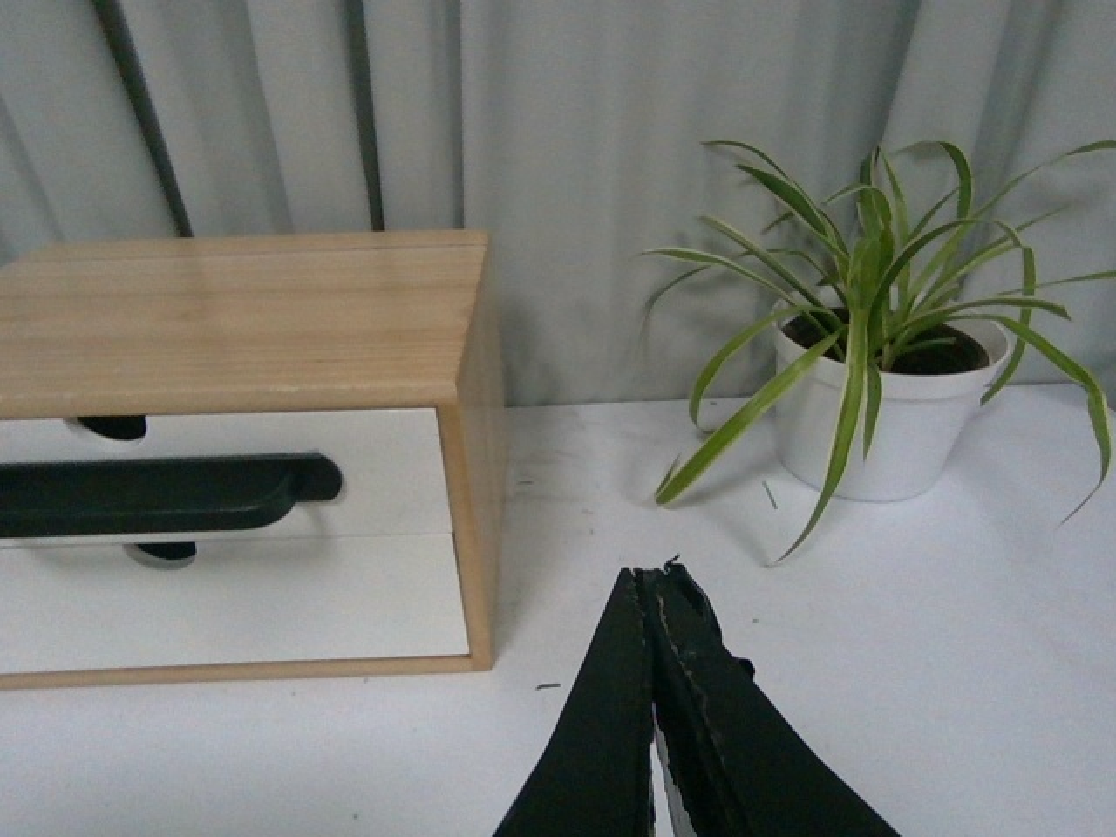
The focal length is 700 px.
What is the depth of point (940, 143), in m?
0.548
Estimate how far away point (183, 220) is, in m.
0.596
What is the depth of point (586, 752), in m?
0.066
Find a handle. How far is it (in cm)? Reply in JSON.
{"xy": [215, 492], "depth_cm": 32.7}
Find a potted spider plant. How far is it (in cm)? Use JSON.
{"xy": [881, 379], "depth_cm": 49.2}
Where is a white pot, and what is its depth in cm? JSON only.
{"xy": [928, 408], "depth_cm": 50.5}
